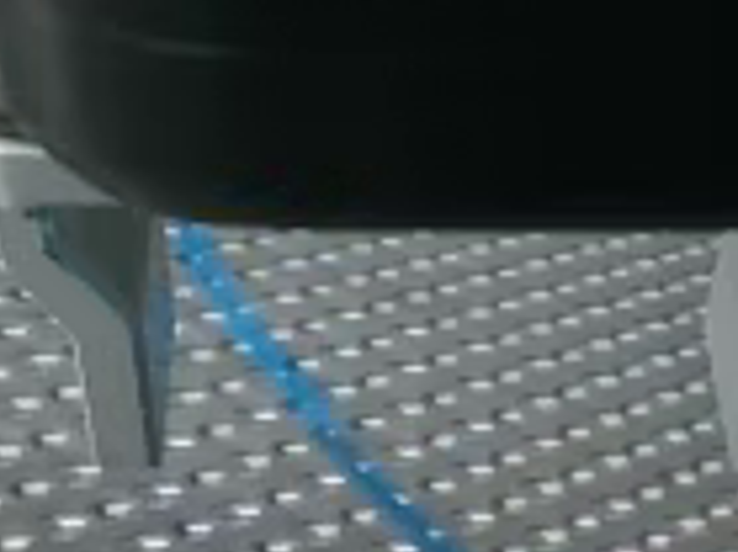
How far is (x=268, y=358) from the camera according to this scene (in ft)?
1.467

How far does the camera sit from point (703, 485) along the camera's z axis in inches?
17.64

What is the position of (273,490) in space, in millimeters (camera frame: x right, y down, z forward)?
(-24, 54, 400)

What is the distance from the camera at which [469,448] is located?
0.434m

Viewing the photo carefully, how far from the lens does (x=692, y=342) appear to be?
511 mm

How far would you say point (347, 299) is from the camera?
48.3 cm

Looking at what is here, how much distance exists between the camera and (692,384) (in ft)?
1.611

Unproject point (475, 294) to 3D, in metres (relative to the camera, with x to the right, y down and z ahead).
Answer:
(0.033, 0.006, 0.503)

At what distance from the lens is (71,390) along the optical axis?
16.28 inches

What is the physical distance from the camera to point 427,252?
1.698 feet

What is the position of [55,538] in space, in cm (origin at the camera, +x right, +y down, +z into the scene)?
(-7.2, 6.1, 36.8)

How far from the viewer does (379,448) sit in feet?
1.393
